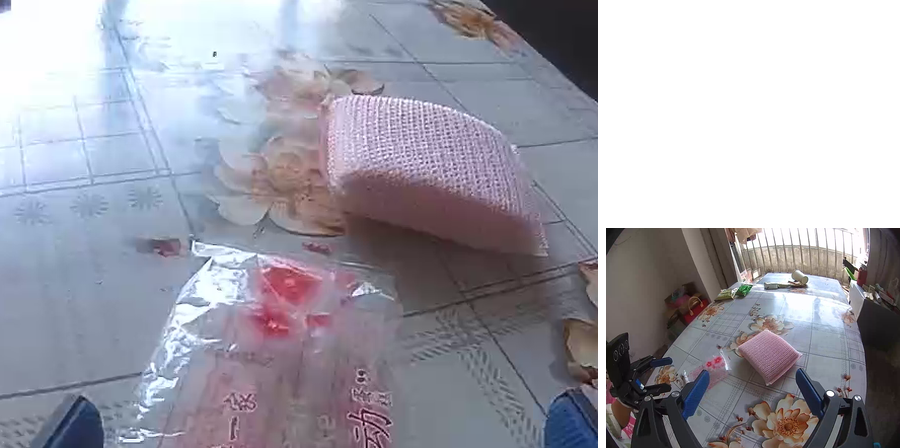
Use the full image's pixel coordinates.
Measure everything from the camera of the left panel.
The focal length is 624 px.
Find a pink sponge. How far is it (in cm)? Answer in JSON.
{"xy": [430, 171], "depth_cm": 26.5}
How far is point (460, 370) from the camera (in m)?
0.232
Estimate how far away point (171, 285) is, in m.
0.227
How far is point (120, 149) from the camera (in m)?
0.276
